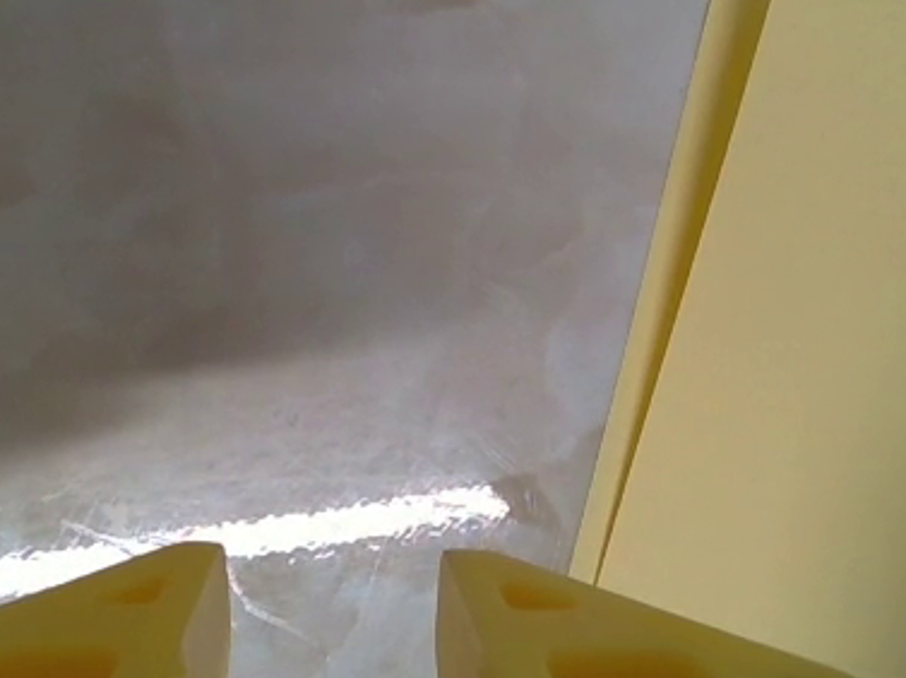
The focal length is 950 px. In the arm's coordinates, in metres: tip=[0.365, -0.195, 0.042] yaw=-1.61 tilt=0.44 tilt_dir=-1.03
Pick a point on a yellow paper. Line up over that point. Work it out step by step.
Yellow paper: pixel (863, 347)
Going straight down, the gripper lands at: (256, 475)
Gap right in the picture ≈ 0.100 m
Gap up in the picture ≈ 0.006 m
Picture right, in the arm's axes = (cos(yaw), sin(yaw)) = (cos(-1.61), sin(-1.61)) = (-0.039, -0.999)
Picture up, in the arm's axes = (-sin(yaw), cos(yaw)) = (0.999, -0.039)
Move = gap right · picture right + gap up · picture up = 0.100 · (-0.039, -0.999) + 0.006 · (0.999, -0.039) = (0.002, -0.100) m
Goal = tip + move = (0.365, -0.195) + (0.002, -0.100) = (0.367, -0.295) m
Distance to move = √(0.002² + (-0.100)²) = 0.100 m
Lined up before moving (within 0.02 m)? 0.100 ≥ 0.02, so no
